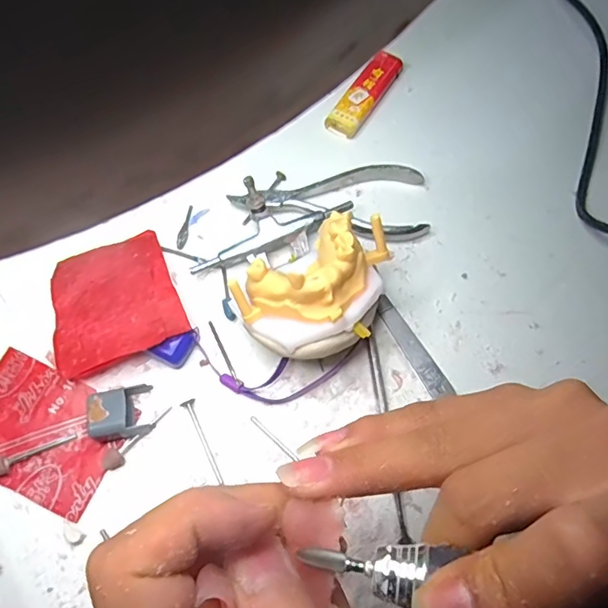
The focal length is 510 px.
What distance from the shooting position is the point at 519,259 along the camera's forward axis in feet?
1.02

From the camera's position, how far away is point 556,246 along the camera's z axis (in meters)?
0.31

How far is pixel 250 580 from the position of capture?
0.438 feet

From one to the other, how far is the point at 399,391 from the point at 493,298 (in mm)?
82

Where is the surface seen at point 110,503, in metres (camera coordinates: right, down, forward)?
(-0.093, 0.097, 0.246)

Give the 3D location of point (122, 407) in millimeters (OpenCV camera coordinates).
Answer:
(-89, 51, 250)

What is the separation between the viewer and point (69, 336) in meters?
0.27

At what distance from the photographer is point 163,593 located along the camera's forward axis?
4.57 inches

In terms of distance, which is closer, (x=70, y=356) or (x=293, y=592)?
(x=293, y=592)

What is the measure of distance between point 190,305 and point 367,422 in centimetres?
15.2

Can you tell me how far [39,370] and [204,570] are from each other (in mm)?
182

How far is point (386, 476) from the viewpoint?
0.500ft

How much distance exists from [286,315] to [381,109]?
0.19m

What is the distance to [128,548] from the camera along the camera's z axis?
0.385ft

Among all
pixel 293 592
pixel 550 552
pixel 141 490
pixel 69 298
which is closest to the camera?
pixel 550 552

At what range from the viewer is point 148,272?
0.28m

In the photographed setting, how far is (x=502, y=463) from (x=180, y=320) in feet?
0.58

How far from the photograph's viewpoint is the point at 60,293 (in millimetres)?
289

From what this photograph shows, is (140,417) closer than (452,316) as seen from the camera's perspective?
Yes

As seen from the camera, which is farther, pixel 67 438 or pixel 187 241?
pixel 187 241

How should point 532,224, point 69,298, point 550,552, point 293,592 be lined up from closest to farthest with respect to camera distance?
1. point 550,552
2. point 293,592
3. point 69,298
4. point 532,224

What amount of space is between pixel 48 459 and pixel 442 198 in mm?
273

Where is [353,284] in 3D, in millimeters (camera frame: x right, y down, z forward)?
(24, -10, 243)
